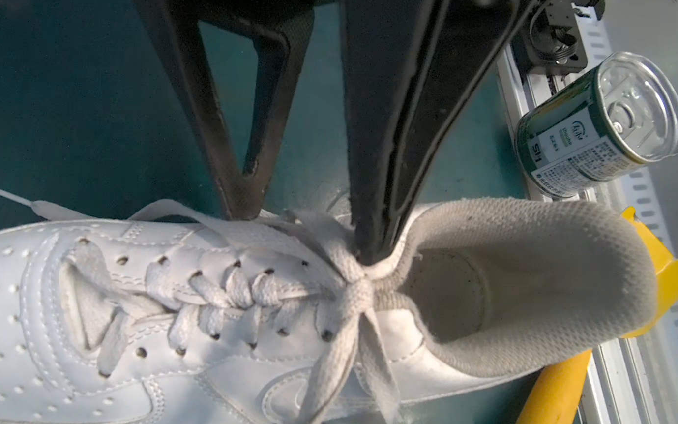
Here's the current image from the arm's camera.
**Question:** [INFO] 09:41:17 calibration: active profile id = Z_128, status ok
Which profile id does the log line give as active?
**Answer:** Z_128

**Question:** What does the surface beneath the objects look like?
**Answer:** A dark green, smooth surface

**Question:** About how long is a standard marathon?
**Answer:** About 42.2 kilometres

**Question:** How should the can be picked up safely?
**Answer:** Grip it gently around its sides so that it doesn't get dented or slip.

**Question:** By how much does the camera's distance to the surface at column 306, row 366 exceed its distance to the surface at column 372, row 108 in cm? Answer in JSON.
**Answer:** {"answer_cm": 3.6}

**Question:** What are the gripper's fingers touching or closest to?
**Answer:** The tips are at the laces of a white shoe, with one right beside the bow.

